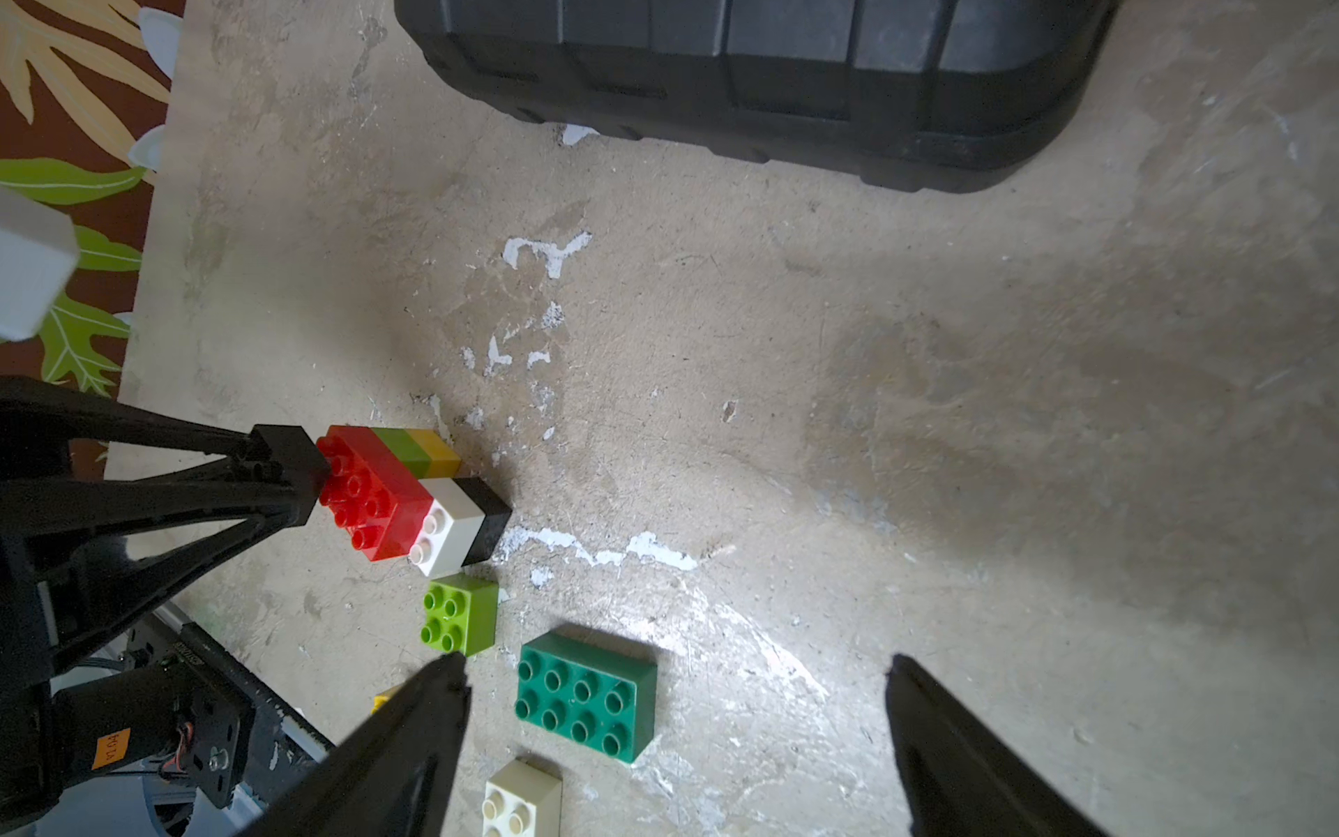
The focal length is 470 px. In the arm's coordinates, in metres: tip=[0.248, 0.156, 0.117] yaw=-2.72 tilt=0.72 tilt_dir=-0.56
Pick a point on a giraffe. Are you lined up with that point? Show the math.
Giraffe: pixel (406, 493)
Where the gripper would land if it went straight down: (784, 580)
Gap right in the image ≈ -0.164 m
Gap up in the image ≈ 0.030 m
Image right, in the arm's axes = (cos(yaw), sin(yaw)) = (cos(-2.72), sin(-2.72)) = (-0.912, -0.409)
Image up, in the arm's axes = (-sin(yaw), cos(yaw)) = (0.409, -0.912)
Move = gap right × image right + gap up × image up = -0.164 × (-0.912, -0.409) + 0.030 × (0.409, -0.912) = (0.162, 0.040) m
New position = tip + move = (0.248, 0.156) + (0.162, 0.040) = (0.410, 0.196) m
Distance to move = √(0.162² + 0.040²) = 0.167 m
Lined up (within 0.02 m)? 0.167 ≥ 0.02, so no
